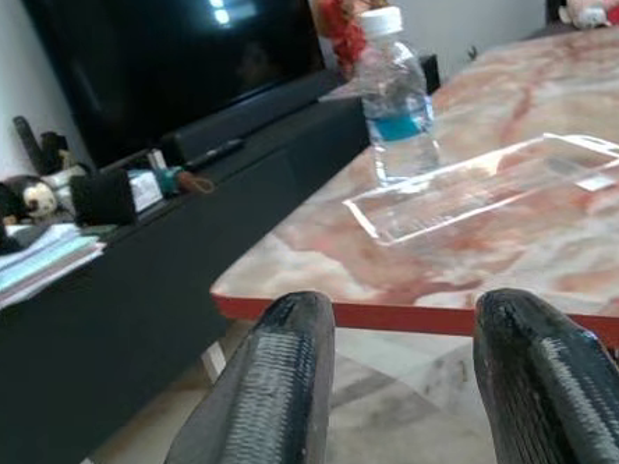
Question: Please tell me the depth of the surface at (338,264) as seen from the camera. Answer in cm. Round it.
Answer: Close to 39 cm.

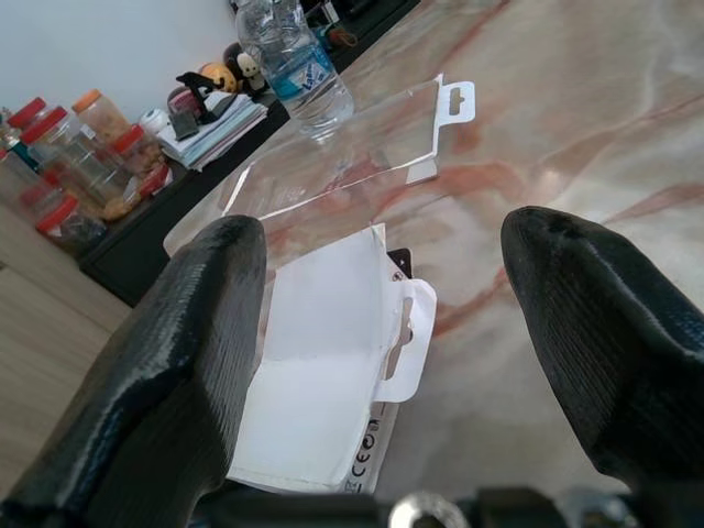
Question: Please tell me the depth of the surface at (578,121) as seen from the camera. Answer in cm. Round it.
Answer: Close to 22 cm.

